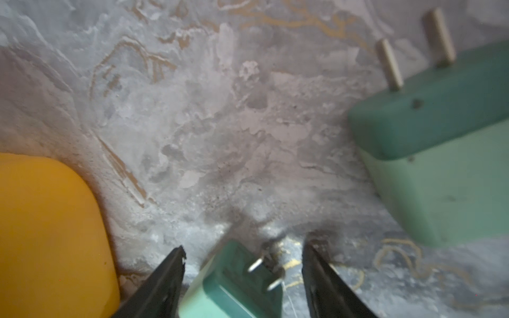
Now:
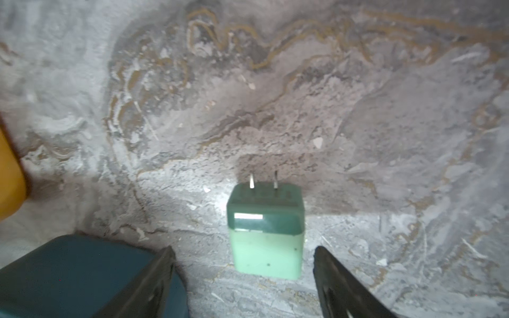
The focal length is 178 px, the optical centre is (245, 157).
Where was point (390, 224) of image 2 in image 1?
out of view
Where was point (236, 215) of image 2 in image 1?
moved
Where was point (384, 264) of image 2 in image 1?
out of view
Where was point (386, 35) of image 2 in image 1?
out of view
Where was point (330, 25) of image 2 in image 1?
out of view
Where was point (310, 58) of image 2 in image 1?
out of view
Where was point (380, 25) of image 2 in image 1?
out of view
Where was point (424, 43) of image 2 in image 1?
out of view
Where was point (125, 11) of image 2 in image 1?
[308, 210]
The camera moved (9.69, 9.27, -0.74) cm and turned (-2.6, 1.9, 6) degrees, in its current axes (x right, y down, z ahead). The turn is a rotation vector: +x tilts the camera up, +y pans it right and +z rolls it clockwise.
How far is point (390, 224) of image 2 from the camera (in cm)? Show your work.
Match in image 1: out of view, so can't triangulate
Depth ≈ 10.5 cm
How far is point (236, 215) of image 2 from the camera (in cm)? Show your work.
Match in image 1: it moved, so can't triangulate
Depth ≈ 9.6 cm
